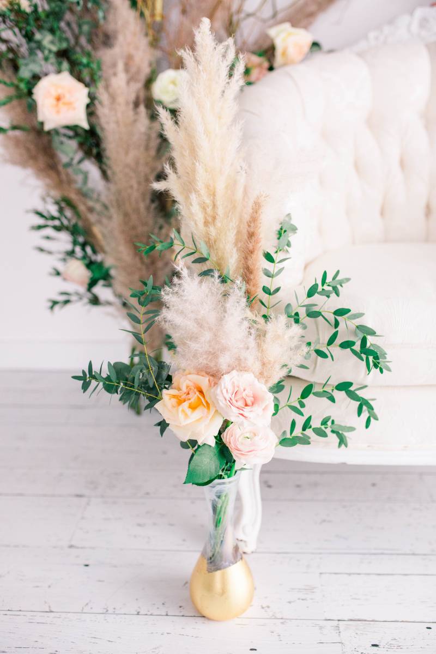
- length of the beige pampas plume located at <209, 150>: 1.2 feet
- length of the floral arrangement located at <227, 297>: 2.1 feet
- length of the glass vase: 0.7 feet
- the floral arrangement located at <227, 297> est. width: 1.3 feet
